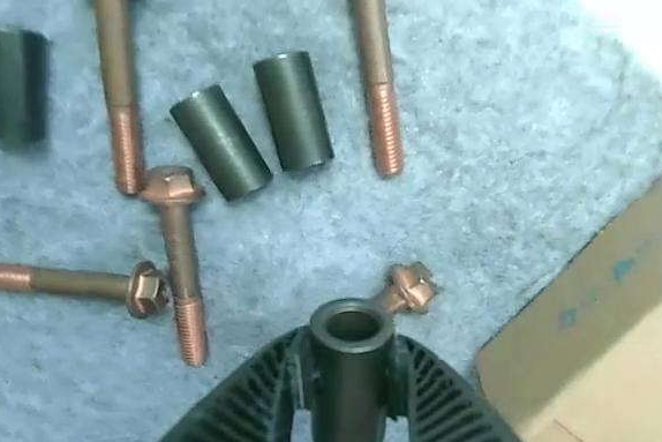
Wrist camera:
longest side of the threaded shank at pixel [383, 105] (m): 0.029
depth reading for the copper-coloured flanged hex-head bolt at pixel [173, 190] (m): 0.166
